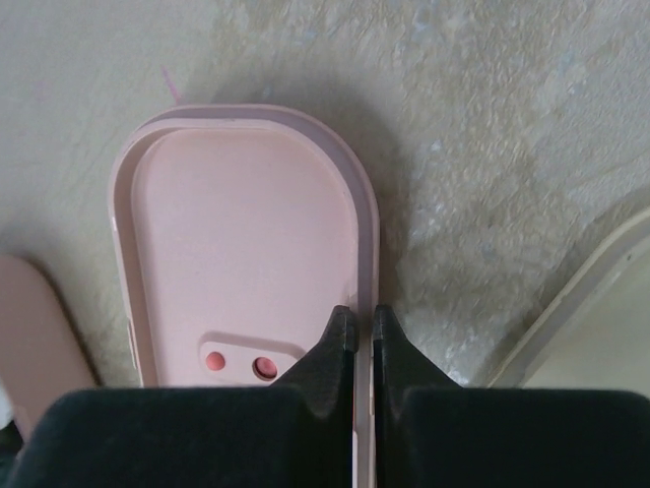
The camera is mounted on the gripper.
<question>Camera-to-spot at pixel (319, 51) range?</question>
<answer>~152 millimeters</answer>
<question>how far is the spot at pixel (131, 23) from the oblong pink plastic lid at (237, 225) in real life</question>
<answer>~104 millimeters</answer>
<question>I'd like to know the distance between the spot at pixel (319, 51) and the spot at pixel (647, 75).</question>
<answer>~99 millimeters</answer>
<question>Which has the lower depth value, the oblong pink plastic lid at (237, 225) or the spot at pixel (219, 391)?</question>
<answer>the spot at pixel (219, 391)</answer>
